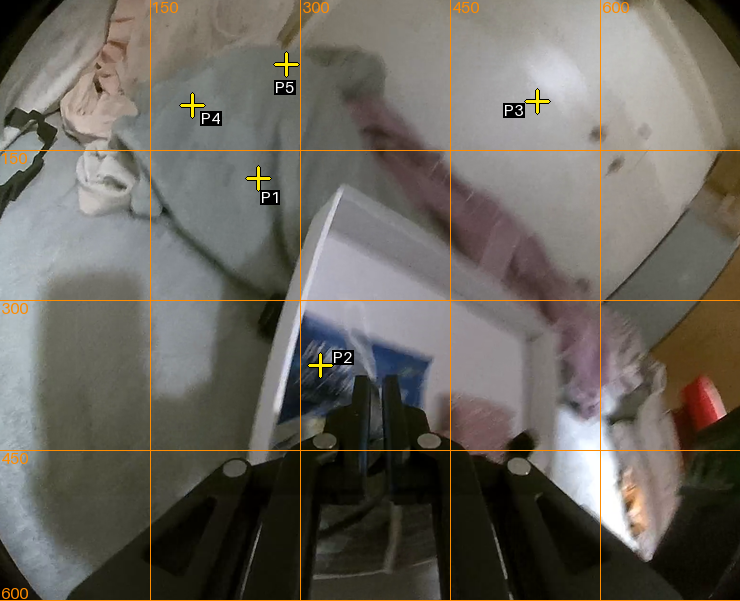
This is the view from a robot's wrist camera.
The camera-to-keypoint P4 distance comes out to 5.7 inches.
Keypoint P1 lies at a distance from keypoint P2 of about 4.9 inches.
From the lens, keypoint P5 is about 6.6 inches away.
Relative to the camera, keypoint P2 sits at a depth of 5.9 inches.
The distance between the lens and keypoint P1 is 6.6 inches.
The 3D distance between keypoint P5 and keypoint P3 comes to 40.8 inches.
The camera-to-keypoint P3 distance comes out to 29.2 inches.
